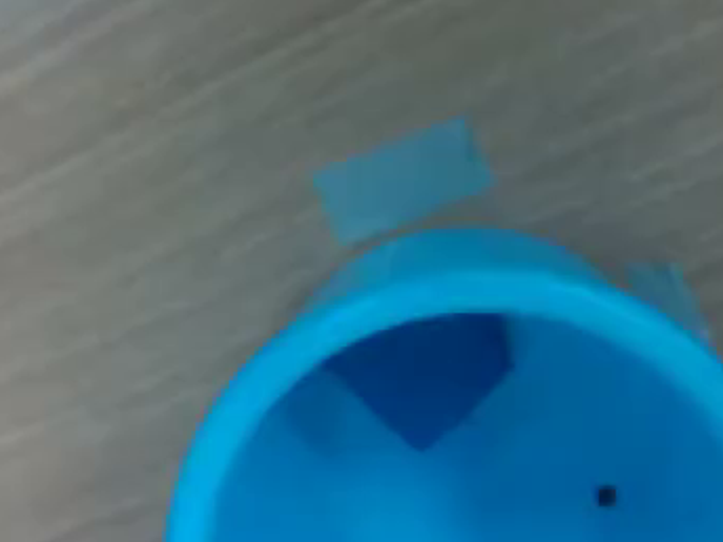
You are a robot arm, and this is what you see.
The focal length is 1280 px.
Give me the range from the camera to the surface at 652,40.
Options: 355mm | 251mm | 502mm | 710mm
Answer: 251mm
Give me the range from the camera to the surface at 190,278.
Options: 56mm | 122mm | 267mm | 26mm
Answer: 267mm
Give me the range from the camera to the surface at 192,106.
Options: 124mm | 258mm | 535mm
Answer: 258mm
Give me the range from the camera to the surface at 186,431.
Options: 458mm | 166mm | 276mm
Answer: 276mm
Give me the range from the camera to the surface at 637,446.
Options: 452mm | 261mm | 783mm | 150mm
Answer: 261mm
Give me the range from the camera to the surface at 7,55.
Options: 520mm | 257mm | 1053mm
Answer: 257mm
